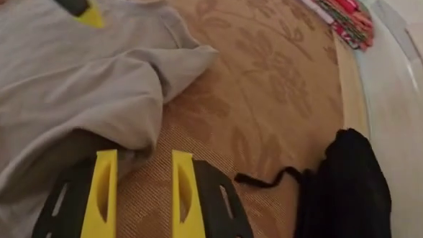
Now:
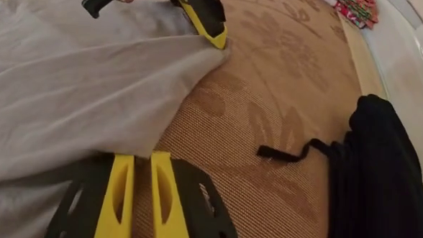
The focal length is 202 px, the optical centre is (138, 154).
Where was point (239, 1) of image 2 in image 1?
[236, 17]
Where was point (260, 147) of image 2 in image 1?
[237, 174]
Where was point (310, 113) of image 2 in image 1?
[289, 141]
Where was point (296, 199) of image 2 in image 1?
[265, 222]
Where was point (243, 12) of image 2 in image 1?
[239, 30]
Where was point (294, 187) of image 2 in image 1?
[264, 211]
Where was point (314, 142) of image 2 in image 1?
[289, 169]
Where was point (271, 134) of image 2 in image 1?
[250, 160]
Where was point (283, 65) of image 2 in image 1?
[270, 90]
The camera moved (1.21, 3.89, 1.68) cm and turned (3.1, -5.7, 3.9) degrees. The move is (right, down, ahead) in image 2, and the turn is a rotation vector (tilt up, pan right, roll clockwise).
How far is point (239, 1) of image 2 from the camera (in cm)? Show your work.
Same point in image 1: (236, 17)
Lens distortion: too large to triangulate
Depth by eye ≈ 37.2 cm
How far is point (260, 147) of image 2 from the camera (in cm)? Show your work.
Same point in image 1: (237, 174)
Lens distortion: too large to triangulate
Depth by eye ≈ 22.4 cm
